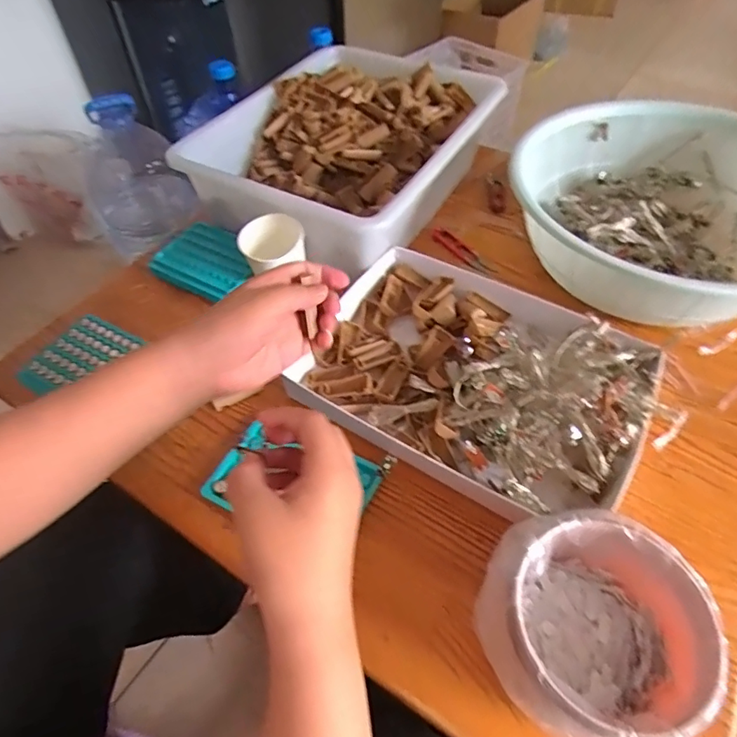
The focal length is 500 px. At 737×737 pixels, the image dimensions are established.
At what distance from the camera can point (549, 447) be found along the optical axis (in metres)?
0.420

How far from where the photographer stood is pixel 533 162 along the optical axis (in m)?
0.601

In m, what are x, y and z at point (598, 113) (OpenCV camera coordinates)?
(0.284, -0.315, 0.616)

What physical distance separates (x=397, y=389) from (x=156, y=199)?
1086mm

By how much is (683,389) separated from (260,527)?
434 millimetres

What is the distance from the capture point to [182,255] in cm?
59.5

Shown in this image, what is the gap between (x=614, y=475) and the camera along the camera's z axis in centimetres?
41.0

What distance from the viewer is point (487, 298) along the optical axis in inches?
21.20

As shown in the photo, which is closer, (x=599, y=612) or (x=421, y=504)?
(x=599, y=612)

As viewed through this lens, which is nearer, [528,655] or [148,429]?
[528,655]

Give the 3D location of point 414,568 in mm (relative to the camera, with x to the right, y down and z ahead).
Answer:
(36, 156, 393)

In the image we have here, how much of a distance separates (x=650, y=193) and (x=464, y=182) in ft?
0.793

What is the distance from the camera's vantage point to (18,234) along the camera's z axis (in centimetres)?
145.2

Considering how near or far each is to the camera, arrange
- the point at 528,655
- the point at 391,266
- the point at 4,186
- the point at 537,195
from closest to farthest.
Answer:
the point at 528,655 < the point at 391,266 < the point at 537,195 < the point at 4,186

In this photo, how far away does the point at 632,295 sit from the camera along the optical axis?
0.480 m

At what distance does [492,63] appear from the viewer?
185.4cm

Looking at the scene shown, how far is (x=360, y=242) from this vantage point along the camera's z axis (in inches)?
19.55

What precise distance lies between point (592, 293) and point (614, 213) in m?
0.128

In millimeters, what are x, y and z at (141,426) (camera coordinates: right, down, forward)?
(-155, 39, 337)

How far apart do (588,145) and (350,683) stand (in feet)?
2.169

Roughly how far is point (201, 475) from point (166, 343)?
15.8cm

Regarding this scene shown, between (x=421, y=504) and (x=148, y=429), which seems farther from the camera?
(x=421, y=504)

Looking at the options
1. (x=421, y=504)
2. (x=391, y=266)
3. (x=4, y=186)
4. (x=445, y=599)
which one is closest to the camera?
(x=445, y=599)
